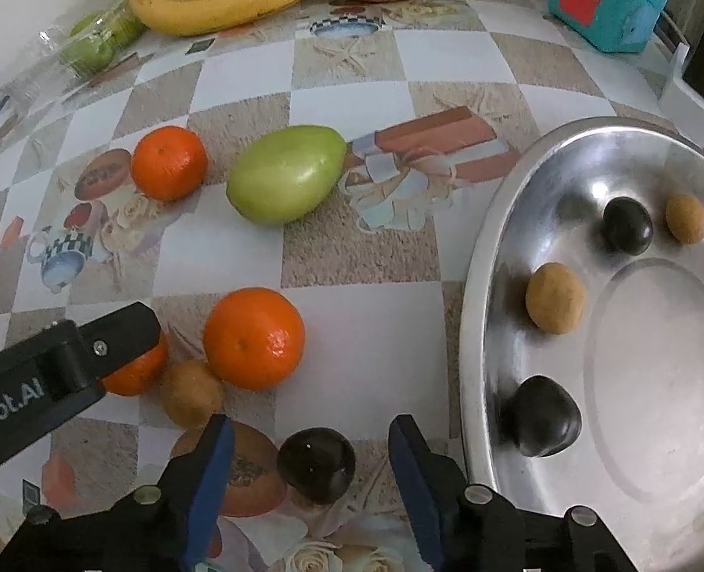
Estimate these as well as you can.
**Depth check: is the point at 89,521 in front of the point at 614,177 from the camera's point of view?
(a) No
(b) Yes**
(b)

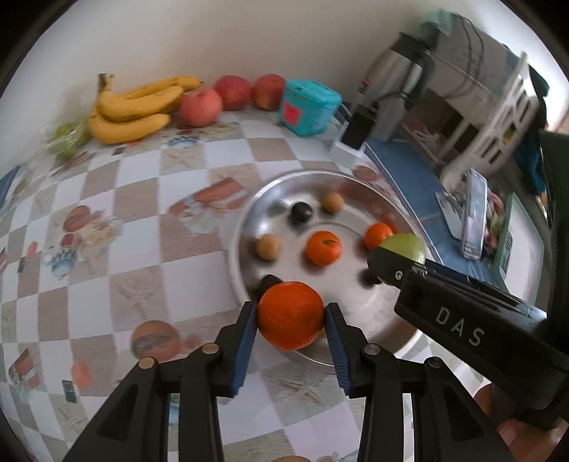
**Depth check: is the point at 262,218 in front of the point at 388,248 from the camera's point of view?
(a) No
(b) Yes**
(a)

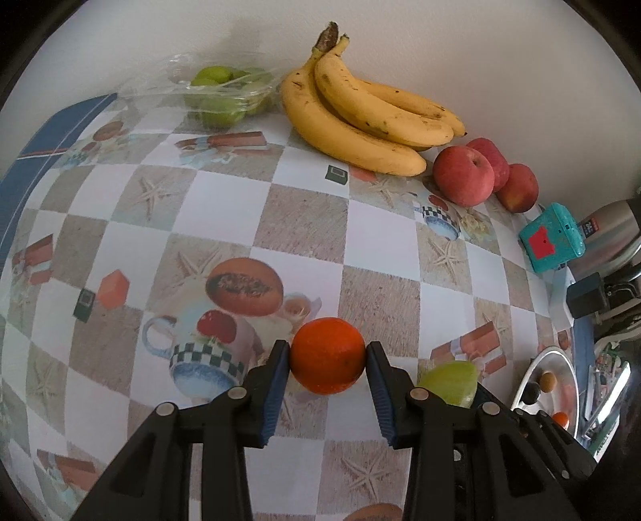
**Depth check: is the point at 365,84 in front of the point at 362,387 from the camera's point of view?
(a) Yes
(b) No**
(b)

